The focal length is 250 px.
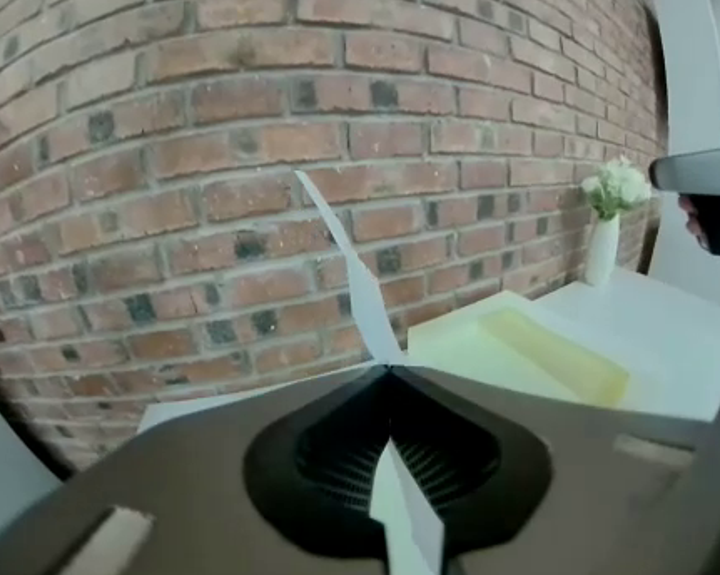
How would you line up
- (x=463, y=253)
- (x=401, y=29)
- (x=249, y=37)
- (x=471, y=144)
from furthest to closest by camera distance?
(x=463, y=253), (x=471, y=144), (x=401, y=29), (x=249, y=37)

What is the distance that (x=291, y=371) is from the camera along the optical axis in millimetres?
402

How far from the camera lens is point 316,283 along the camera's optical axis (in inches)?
13.98

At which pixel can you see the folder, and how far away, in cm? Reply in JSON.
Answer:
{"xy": [530, 343], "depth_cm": 36.2}

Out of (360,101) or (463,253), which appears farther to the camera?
(463,253)

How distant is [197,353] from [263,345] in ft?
0.320

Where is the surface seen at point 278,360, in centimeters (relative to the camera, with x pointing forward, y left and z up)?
(38.7, 12.6, -11.3)

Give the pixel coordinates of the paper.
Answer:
[370,308]

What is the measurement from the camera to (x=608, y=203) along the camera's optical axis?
37.0cm

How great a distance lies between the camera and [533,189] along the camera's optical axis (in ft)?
1.332

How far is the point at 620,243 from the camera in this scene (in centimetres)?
64.2

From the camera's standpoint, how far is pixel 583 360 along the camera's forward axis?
0.291 meters

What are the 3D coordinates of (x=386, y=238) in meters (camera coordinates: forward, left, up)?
(0.357, -0.038, 0.071)

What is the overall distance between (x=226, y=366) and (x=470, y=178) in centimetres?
48.3

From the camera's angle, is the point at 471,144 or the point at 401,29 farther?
the point at 471,144

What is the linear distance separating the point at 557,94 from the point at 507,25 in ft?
0.613

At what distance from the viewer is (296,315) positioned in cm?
36.6

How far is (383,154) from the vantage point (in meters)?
0.305

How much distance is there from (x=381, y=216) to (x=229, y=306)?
243 millimetres
